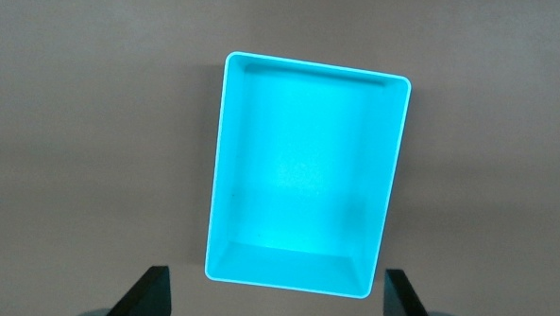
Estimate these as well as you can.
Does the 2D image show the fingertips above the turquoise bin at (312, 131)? No.
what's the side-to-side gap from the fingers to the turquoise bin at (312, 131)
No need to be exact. Approximately 0.03 meters to the right.
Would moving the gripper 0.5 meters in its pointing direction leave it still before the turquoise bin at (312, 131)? No
